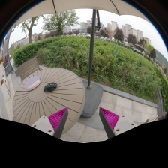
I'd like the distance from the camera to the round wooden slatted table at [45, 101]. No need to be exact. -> About 42 centimetres
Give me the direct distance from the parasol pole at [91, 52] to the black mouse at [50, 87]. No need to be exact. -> About 71 centimetres
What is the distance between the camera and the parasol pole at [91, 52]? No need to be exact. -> About 86 centimetres
